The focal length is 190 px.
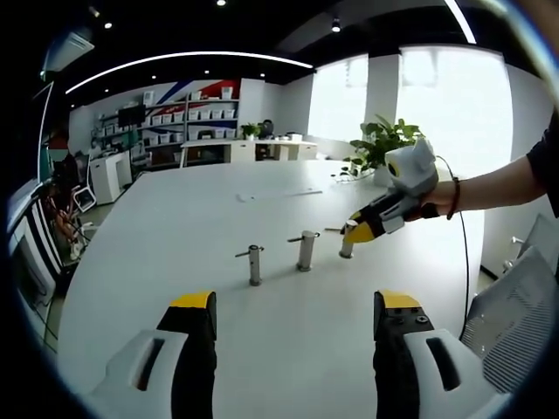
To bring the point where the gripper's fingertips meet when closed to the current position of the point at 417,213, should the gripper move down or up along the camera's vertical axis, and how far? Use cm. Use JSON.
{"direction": "up", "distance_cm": 5.7}

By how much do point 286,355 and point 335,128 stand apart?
156.18 inches

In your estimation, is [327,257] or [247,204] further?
[247,204]

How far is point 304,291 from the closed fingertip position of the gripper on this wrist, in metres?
0.144

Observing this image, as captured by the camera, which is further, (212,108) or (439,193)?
(212,108)

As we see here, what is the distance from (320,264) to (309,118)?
4.563 metres

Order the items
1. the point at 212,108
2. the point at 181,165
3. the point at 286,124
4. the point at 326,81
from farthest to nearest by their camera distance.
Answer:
the point at 286,124 > the point at 212,108 > the point at 326,81 > the point at 181,165

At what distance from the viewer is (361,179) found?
3.071 ft

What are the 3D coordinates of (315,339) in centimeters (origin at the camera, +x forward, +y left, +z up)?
(17.8, -2.8, -14.7)

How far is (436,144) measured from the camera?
177.8 cm

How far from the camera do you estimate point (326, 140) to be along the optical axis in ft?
12.472

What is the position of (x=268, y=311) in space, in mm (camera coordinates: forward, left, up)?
(212, 29, -126)

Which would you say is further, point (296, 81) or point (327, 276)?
point (296, 81)

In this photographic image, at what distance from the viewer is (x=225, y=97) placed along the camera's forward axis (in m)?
4.172

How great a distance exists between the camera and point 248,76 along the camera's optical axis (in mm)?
4281

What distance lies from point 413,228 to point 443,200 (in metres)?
0.280

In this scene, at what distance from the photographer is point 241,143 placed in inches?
106.60

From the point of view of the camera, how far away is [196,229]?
1.199ft

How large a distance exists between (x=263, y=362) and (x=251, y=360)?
0.013 metres

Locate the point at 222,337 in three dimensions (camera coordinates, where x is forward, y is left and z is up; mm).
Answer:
(165, 79, -143)

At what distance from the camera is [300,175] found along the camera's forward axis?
0.856 m

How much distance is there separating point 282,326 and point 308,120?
4685 mm

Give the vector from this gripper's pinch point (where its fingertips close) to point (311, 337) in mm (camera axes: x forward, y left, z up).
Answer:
(64, -20, -87)

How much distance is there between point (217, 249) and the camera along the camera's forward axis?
1.037ft

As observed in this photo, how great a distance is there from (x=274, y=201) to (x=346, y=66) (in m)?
3.990

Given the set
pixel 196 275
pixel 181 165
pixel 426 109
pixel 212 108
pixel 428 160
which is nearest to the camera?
pixel 428 160

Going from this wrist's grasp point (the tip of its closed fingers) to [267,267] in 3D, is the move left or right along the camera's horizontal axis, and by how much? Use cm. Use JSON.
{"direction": "left", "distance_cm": 4.2}
